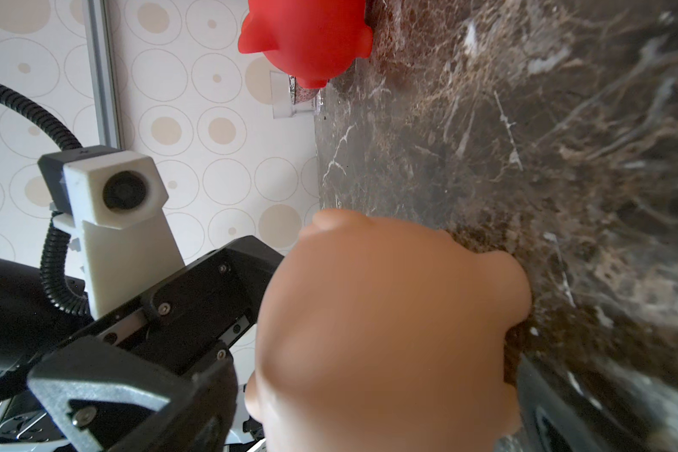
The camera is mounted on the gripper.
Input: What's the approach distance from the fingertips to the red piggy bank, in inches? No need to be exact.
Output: 8 inches
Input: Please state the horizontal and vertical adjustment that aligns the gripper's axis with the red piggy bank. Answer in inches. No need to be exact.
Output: 2 inches left, 4 inches up
